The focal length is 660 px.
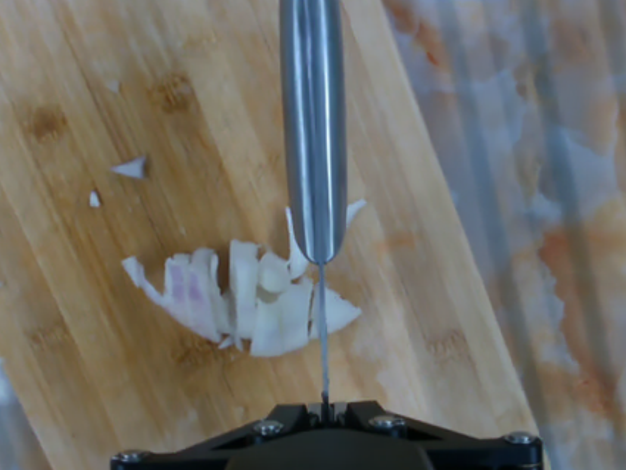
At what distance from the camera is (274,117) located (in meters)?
0.32

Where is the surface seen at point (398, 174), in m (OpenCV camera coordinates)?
(0.042, -0.030, 0.325)

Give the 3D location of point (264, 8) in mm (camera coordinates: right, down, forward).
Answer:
(-23, -106, 314)

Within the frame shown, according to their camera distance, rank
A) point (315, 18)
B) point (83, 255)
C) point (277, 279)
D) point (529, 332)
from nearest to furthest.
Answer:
point (315, 18) < point (277, 279) < point (83, 255) < point (529, 332)

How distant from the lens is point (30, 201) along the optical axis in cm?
32.3

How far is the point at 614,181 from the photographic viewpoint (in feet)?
1.13

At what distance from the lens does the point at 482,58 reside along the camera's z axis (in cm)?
33.5

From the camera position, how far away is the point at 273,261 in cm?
31.1

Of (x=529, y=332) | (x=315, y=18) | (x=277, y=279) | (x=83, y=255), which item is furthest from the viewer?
(x=529, y=332)

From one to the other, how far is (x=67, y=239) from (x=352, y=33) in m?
0.17

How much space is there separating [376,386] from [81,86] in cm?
20.5

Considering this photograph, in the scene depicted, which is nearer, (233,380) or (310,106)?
(310,106)

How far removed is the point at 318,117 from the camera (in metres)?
0.16

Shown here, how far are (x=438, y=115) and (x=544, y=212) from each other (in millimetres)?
76

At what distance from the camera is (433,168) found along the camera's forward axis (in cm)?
32.5

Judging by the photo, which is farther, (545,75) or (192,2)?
(545,75)

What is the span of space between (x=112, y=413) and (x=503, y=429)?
20.1 cm

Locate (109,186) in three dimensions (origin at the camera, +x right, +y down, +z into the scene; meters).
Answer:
(-0.097, -0.023, 0.323)

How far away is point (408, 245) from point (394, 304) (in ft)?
0.10

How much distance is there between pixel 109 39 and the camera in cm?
31.4

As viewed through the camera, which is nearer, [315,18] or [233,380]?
[315,18]

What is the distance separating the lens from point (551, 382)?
1.179ft
